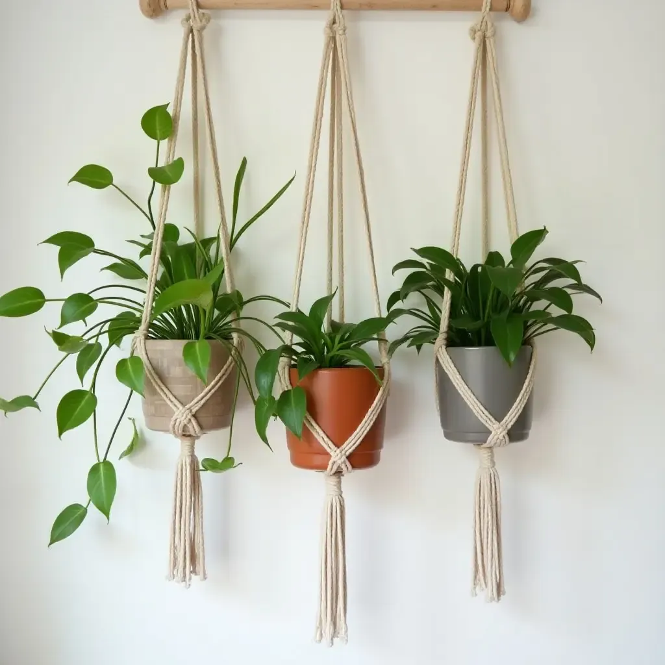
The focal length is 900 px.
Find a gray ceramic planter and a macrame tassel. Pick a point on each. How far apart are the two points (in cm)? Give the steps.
Gray ceramic planter: at (487, 391), depth ≈ 119.5 cm
Macrame tassel: at (334, 566), depth ≈ 122.3 cm
Gap in the image plane ≈ 31.5 cm
Depth gap = 122.3 - 119.5 = 2.8 cm
Total distance = √(gap in the image plane² + depth gap²) = √(31.5² + 2.8²) = 31.6 cm
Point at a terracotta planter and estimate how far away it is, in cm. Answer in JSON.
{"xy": [338, 416], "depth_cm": 117.9}
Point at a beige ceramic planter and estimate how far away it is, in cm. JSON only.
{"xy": [187, 386], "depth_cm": 118.8}
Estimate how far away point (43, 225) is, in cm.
134.5
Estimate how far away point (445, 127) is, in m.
1.34
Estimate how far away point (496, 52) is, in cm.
134.7
